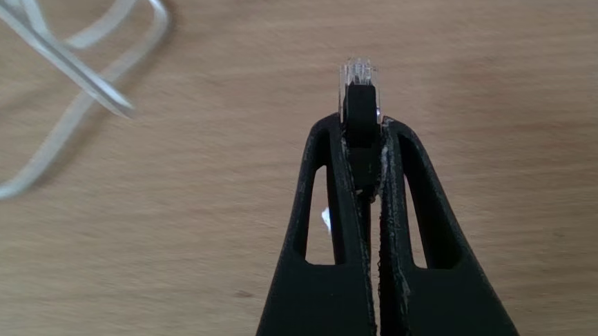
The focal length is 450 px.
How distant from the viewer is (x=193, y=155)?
170mm

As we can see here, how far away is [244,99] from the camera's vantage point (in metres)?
0.173

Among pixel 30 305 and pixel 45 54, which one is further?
pixel 45 54

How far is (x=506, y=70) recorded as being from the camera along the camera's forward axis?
0.163 meters

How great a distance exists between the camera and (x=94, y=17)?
190 millimetres

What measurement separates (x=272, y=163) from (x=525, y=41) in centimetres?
10.7

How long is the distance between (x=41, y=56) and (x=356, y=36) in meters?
0.131

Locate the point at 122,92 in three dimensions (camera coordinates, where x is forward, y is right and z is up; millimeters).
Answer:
(181, -70, 31)

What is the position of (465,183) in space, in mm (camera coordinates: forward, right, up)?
(153, 58, -5)

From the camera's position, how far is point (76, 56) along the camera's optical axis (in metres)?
0.187

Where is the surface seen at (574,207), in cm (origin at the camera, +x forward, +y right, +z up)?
(14.6, 9.3, -1.3)

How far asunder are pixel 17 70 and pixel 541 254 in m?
0.213

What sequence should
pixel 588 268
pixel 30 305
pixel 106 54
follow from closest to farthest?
1. pixel 588 268
2. pixel 30 305
3. pixel 106 54

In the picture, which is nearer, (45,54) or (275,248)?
(275,248)

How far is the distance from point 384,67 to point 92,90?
116 millimetres

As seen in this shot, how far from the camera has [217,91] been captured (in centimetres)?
17.5

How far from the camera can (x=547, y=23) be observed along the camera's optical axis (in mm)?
166

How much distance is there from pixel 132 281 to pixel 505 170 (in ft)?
0.445

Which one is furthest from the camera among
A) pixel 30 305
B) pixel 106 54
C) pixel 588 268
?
pixel 106 54

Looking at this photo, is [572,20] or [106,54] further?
[106,54]

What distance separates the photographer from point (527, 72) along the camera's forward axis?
16.2 cm

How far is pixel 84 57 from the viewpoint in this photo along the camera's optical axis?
0.612ft
